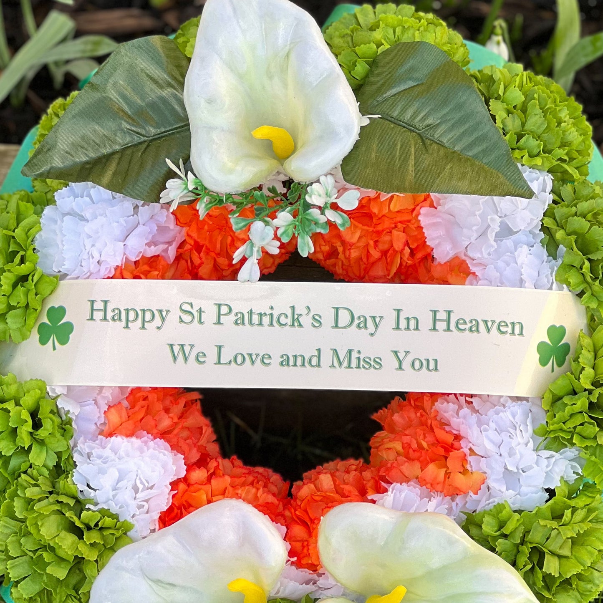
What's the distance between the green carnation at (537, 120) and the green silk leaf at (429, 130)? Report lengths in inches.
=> About 2.9 in.
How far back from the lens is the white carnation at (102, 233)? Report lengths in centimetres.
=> About 60.4 cm.
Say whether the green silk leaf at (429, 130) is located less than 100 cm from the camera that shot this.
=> Yep.
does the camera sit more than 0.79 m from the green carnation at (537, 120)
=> Nope.
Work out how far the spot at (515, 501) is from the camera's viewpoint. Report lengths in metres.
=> About 0.588 m.
